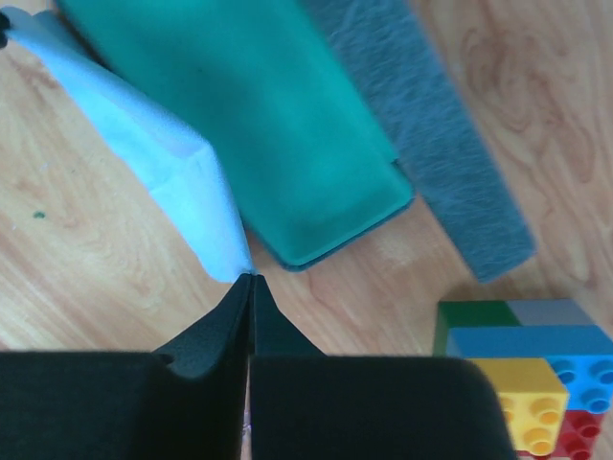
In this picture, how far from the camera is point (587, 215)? 19.2 cm
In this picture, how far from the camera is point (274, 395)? 3.2 cm
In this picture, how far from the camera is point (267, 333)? 8.9 cm
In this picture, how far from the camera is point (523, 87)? 16.8 cm
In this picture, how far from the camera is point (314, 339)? 22.5 cm
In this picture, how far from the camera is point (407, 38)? 8.3 cm
